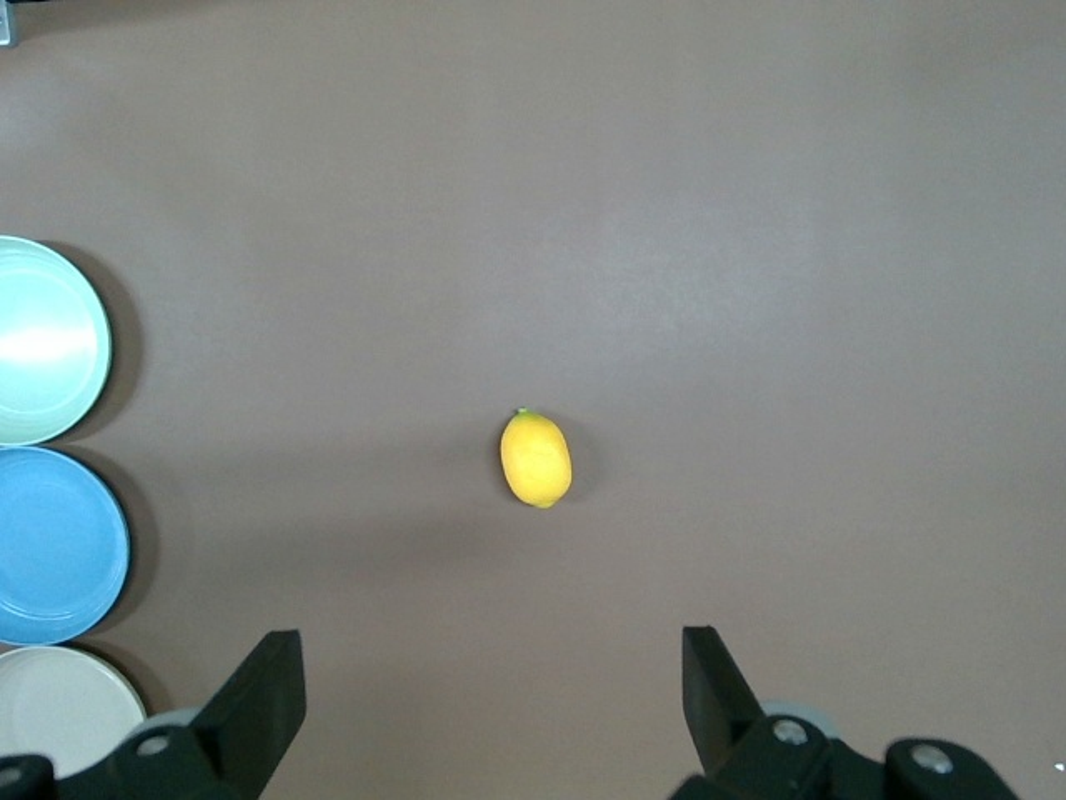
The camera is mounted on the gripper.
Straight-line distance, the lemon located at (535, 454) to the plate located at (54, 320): 48.3cm.
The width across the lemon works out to 6.0cm.
